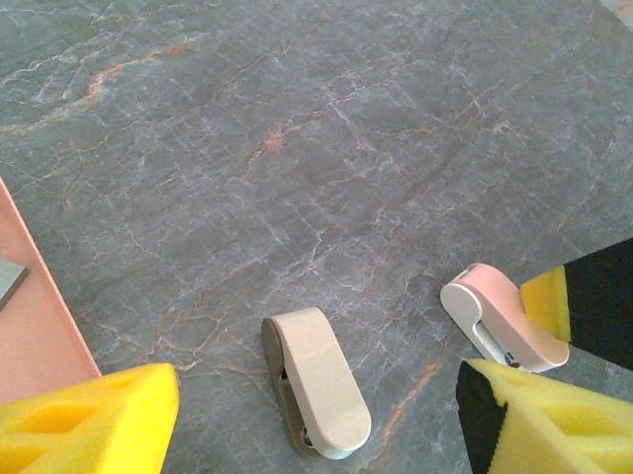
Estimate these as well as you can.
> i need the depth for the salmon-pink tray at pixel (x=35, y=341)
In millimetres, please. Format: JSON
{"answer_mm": 165}
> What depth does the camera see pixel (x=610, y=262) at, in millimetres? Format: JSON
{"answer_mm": 159}
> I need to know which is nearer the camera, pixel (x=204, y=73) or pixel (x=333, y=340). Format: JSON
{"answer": "pixel (x=333, y=340)"}
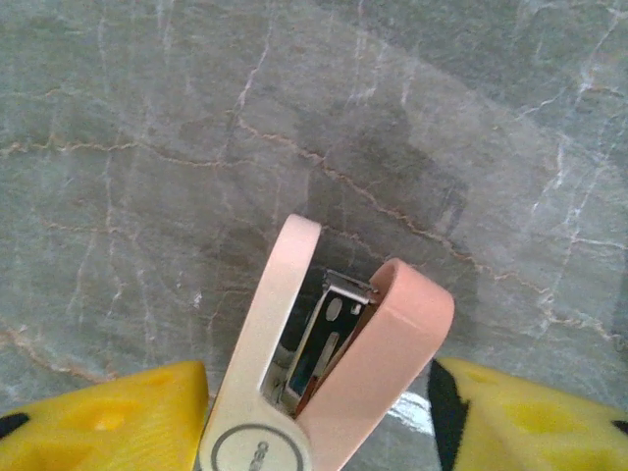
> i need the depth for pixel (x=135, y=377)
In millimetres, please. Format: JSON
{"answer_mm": 81}
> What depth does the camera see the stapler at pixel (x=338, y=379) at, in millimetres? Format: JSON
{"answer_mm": 84}
